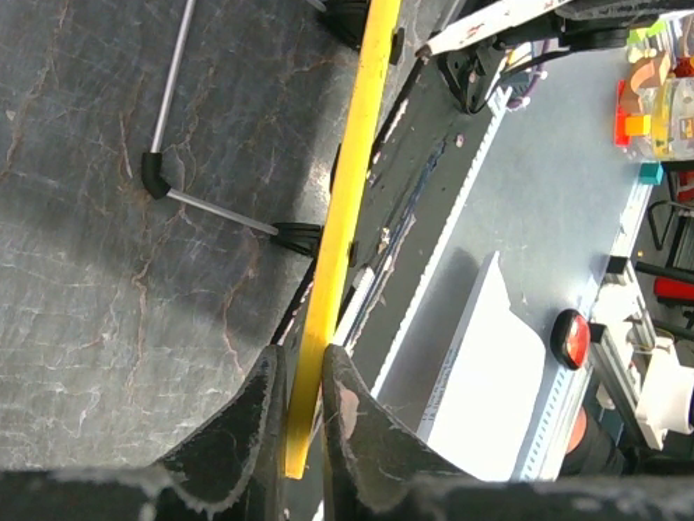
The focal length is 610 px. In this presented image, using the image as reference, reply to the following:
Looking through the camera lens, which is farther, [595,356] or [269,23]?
[595,356]

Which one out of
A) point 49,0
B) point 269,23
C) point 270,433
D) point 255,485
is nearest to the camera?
point 255,485

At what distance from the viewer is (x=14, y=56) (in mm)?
272

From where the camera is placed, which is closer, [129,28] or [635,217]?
[129,28]

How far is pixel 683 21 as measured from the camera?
88.8 centimetres

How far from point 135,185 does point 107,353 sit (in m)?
0.092

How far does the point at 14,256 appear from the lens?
0.279 m

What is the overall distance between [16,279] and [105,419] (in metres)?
0.093

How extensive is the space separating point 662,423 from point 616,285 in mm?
277

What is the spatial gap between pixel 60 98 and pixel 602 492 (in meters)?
0.312

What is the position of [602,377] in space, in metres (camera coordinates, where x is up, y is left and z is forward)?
(-0.175, -0.378, 0.914)

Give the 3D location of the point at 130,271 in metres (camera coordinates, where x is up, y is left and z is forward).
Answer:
(-0.006, 0.119, 0.326)

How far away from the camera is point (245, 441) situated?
87 mm

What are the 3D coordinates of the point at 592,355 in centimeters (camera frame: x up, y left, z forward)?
(-13.4, -34.5, 86.8)

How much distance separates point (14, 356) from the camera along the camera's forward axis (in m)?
0.282

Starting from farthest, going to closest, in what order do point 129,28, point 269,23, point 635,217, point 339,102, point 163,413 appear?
point 635,217 > point 339,102 > point 269,23 > point 163,413 > point 129,28

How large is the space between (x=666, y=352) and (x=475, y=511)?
109.3cm

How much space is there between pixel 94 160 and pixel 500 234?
443mm

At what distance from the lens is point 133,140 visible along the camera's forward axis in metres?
0.321

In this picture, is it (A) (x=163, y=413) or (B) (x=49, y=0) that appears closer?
(B) (x=49, y=0)

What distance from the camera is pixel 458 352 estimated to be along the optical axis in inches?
20.97

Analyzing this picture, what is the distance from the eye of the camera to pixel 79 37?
0.294 m

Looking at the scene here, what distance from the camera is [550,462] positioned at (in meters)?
0.784
